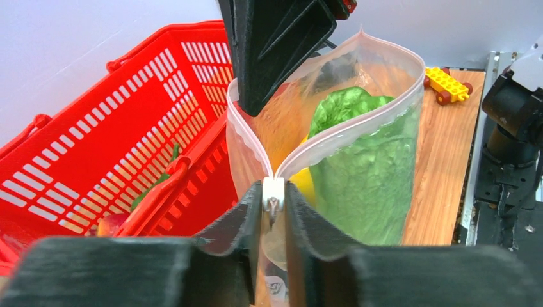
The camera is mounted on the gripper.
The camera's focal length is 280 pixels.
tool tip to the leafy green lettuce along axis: 0.8 inches
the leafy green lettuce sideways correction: right by 2.2 inches
